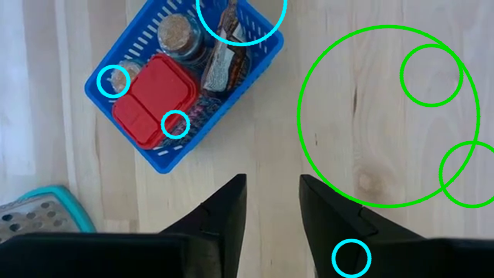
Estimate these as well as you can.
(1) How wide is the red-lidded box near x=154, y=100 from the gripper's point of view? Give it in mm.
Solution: 65 mm
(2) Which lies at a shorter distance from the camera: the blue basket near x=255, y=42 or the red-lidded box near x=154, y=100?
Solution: the red-lidded box
